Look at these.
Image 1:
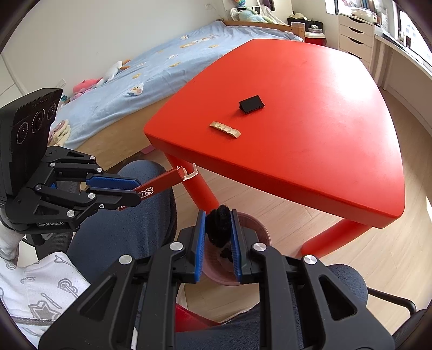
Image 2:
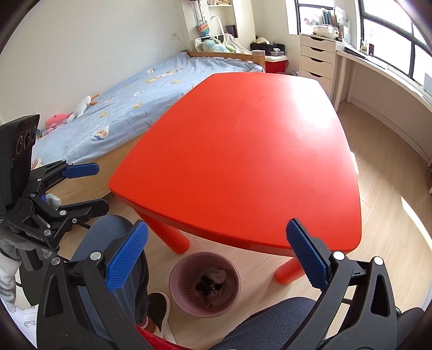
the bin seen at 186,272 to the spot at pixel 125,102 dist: 1049 mm
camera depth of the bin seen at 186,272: 488 mm
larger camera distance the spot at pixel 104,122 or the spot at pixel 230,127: the spot at pixel 104,122
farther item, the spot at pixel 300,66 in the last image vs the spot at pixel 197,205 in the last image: the spot at pixel 300,66 in the last image
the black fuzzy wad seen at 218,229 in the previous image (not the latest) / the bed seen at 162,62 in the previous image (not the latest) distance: 1158 mm
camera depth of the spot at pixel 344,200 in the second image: 216 mm
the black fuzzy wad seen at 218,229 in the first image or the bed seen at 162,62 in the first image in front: the black fuzzy wad
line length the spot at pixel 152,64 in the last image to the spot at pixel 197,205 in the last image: 1844 mm
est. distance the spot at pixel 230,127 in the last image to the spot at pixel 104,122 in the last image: 784 mm
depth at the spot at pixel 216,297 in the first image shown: 508 mm
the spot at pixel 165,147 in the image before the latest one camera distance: 309 mm
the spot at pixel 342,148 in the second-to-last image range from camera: 194 mm
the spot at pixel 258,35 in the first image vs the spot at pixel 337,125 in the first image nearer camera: the spot at pixel 337,125 in the first image
